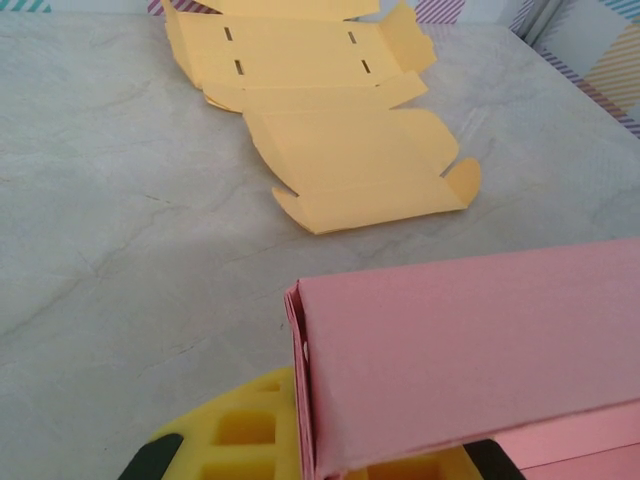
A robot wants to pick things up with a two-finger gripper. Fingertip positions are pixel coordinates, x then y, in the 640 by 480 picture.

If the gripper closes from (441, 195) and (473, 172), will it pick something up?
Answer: Yes

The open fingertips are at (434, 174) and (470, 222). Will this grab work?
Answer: No

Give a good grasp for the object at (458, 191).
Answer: [[442, 164], [477, 210]]

